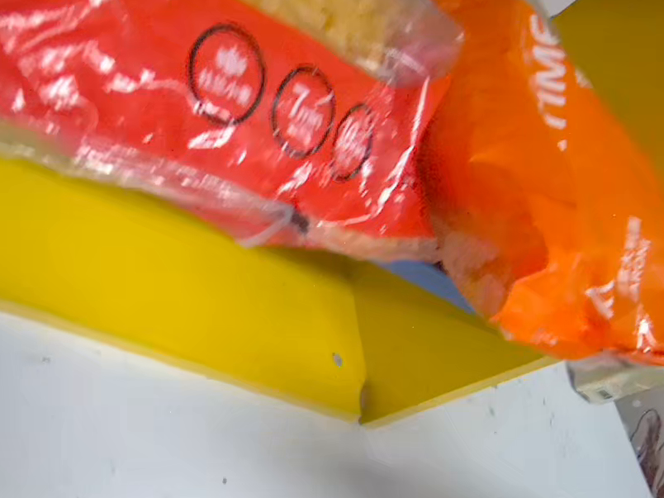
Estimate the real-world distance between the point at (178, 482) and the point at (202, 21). Straight line: 220mm.
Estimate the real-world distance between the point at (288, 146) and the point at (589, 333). Straight line: 153mm.
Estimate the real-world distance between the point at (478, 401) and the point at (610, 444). Straight line: 266mm.
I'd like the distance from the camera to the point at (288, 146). Looks like 154mm.
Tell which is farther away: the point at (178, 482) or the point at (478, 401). The point at (478, 401) is farther.
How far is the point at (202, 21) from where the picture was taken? About 135mm.
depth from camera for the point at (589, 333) Somewhere near 249mm.
